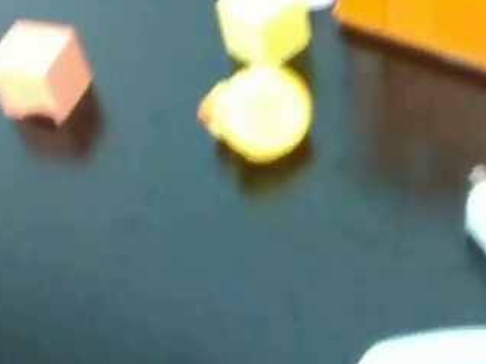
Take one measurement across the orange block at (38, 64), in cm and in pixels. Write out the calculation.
True size ≈ 5.1 cm
Opposite edges: (32, 115), (44, 23)
Apparent size = √((44 − 32)² + (115 − 23)²) = 93 px
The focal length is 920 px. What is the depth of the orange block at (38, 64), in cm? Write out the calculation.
Distance from the camera = focal length × true size ÷ apparent size = 920 × 5.1 ÷ 93 = 50.5 cm
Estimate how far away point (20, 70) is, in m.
0.491
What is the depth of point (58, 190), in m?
0.470
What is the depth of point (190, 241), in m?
0.445
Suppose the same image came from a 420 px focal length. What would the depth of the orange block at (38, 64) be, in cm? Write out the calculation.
Distance from the camera = focal length × true size ÷ apparent size = 420 × 5.1 ÷ 93 = 23.0 cm
